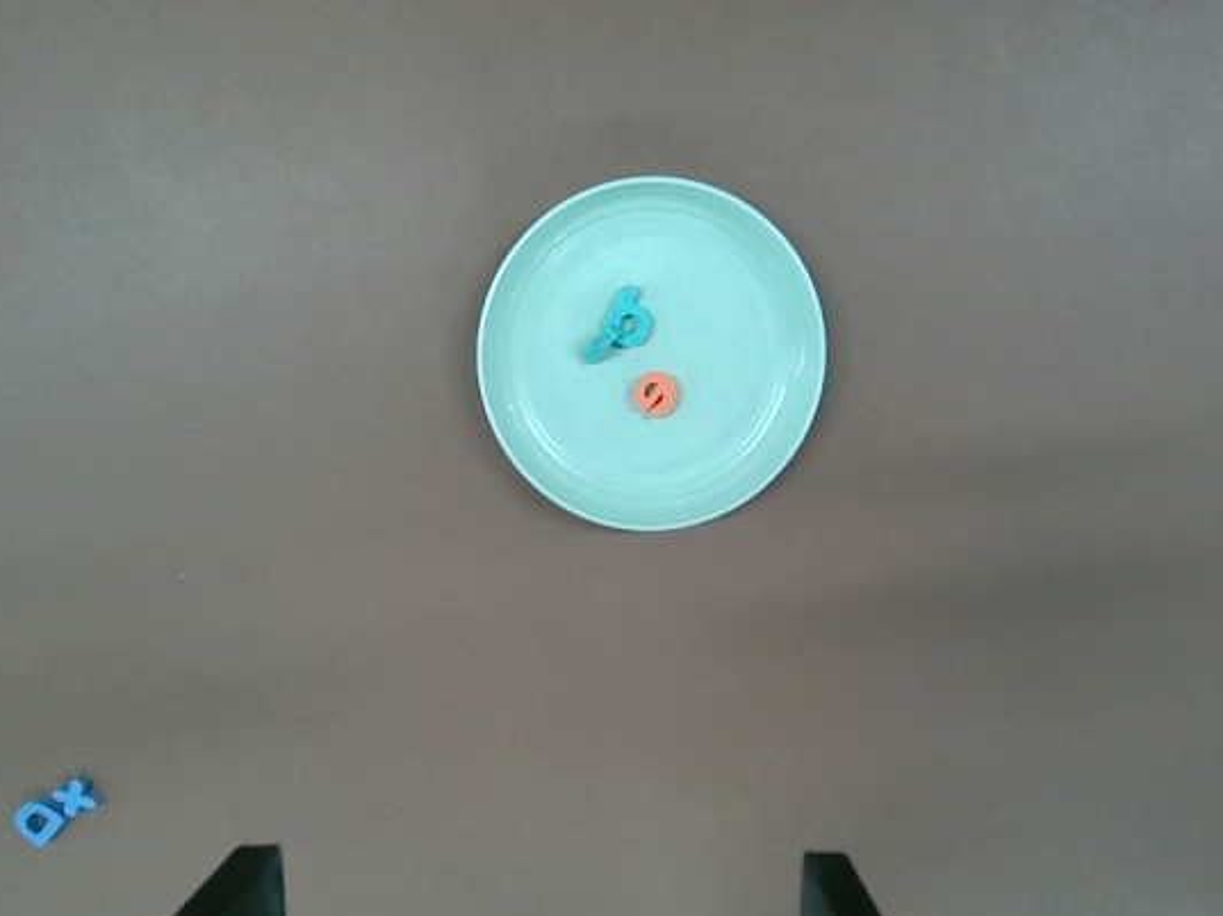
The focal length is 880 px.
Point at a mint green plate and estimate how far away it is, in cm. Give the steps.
Location: (727, 290)
Endpoints: (652, 178), (652, 529)
Span in pixels = 529 − 178 = 351 px
Real span ≈ 19.7 cm
Depth = focal length × real span ÷ span in pixels = 880 × 19.7 ÷ 351 = 49.4 cm
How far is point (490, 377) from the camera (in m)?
0.509
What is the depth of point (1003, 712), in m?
0.580
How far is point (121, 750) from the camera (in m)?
0.601
